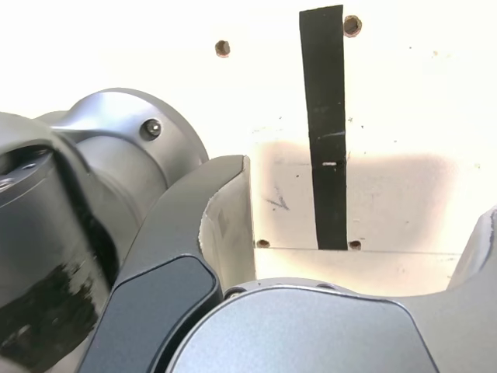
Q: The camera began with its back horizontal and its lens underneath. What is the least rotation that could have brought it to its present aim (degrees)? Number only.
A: 34
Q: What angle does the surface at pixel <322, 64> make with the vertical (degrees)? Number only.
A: 89
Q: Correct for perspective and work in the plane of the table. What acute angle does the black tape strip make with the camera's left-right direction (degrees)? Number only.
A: 80
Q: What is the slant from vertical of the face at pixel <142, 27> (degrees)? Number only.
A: 90
